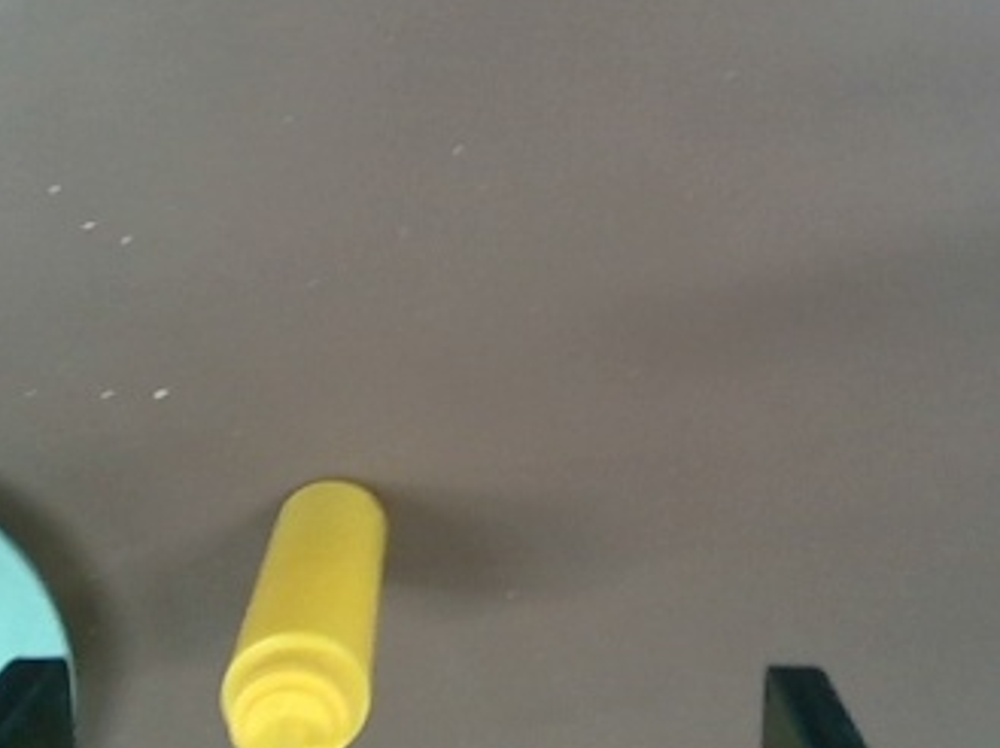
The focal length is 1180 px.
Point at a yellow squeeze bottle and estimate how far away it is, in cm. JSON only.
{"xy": [299, 670], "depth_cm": 37.6}
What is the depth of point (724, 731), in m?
0.539
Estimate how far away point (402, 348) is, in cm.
49.8
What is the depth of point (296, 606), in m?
0.405
